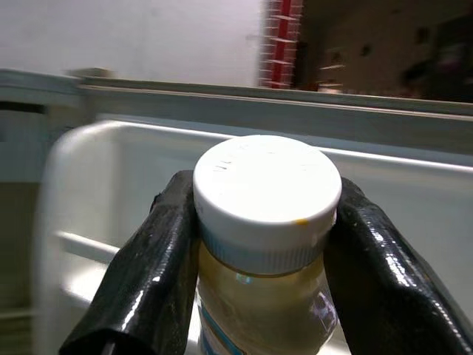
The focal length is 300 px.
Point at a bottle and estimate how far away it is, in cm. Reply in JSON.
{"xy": [261, 243], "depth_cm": 6.3}
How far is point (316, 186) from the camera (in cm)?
7.0
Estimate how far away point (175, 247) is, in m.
0.061
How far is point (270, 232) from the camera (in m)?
0.062
